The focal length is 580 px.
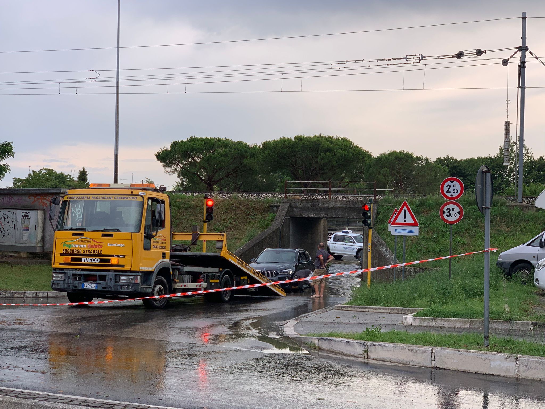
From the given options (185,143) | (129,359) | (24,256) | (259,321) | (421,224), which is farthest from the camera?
(185,143)

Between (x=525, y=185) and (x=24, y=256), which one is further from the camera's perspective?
(x=525, y=185)

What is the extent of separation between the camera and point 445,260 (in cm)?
2366

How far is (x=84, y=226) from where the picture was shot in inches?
536

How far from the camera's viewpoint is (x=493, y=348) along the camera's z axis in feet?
24.4

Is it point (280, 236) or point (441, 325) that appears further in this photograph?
point (280, 236)

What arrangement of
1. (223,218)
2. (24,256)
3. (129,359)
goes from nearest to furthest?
(129,359) → (24,256) → (223,218)

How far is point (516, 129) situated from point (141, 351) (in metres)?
26.0

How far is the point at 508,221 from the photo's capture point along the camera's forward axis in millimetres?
28203

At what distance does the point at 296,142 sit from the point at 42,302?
148 feet

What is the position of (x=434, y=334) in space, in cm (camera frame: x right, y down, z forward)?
(236, 189, 846)

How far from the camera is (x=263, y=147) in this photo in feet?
200

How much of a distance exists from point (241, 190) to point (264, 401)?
5783cm

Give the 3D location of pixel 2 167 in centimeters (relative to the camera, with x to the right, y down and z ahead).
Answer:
(-1295, -178, 2789)

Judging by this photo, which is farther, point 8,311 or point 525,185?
point 525,185

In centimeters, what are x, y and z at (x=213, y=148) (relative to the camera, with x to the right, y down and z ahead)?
(-612, -573, 6012)

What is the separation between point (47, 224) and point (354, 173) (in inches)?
1764

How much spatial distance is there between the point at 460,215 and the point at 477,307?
14.7 ft

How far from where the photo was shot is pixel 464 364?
7.20m

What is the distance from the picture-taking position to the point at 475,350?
733 centimetres

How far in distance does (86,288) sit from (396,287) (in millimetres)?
7513

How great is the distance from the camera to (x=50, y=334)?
370 inches

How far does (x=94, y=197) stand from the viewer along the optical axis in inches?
542
